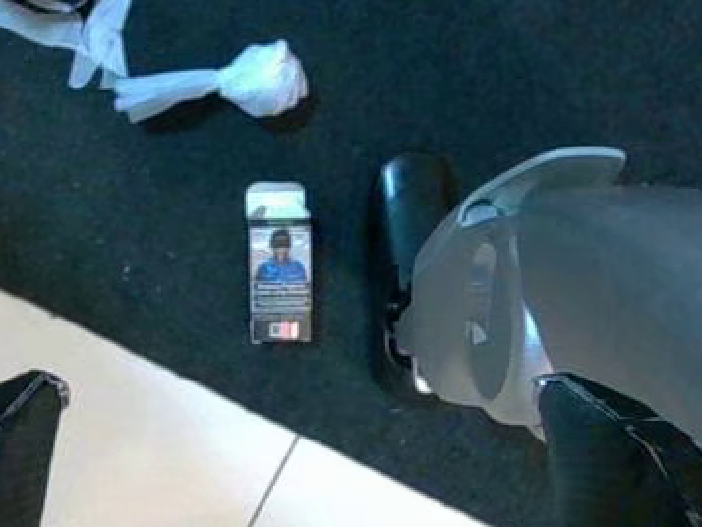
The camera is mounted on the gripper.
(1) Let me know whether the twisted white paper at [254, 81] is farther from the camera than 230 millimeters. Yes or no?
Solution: Yes
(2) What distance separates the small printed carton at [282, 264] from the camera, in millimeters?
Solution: Roughly 599 millimeters from the viewpoint.
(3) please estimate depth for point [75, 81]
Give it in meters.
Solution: Close to 0.586 meters.
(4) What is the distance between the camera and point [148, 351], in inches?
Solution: Looks like 24.4 inches.
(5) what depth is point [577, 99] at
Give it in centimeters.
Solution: Approximately 63.5 centimeters.
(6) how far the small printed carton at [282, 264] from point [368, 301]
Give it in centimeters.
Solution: 8.0 centimeters or so.
